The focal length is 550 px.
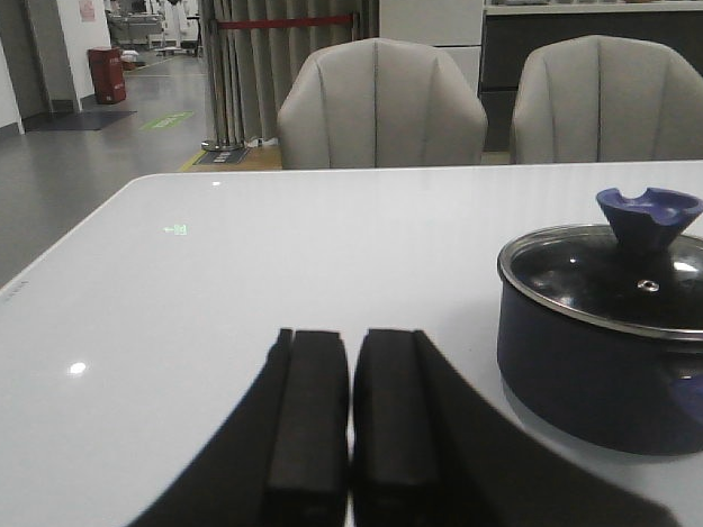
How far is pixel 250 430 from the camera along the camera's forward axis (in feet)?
0.275

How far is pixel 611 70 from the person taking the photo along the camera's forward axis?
1.235m

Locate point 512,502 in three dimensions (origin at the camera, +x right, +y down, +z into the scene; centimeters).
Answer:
(1.9, 2.8, 6.6)

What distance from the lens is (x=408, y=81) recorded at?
48.82 inches

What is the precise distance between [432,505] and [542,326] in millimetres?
276

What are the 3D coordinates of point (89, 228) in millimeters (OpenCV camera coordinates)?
(-324, -44, 692)

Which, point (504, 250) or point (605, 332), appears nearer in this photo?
point (605, 332)

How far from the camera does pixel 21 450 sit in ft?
1.192

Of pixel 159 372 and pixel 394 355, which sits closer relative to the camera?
pixel 394 355

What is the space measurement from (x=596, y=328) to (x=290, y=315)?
0.270 meters

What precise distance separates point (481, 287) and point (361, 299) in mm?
117

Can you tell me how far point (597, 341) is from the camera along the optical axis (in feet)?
1.024

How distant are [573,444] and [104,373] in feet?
1.108

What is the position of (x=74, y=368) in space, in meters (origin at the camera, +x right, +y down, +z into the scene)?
(-0.214, 0.081, 0.439)

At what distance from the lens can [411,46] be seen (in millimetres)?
1251

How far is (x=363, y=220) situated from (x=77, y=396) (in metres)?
0.391

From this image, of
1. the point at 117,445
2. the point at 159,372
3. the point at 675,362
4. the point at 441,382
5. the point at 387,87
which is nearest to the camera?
the point at 441,382

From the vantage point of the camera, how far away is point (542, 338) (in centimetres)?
34.3

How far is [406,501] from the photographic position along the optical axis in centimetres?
8.2

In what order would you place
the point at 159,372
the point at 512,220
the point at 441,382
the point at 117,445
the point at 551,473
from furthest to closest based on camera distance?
the point at 512,220, the point at 159,372, the point at 117,445, the point at 441,382, the point at 551,473

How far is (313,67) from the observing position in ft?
3.978

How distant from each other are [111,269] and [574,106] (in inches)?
41.55

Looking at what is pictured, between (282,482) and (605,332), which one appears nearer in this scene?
(282,482)
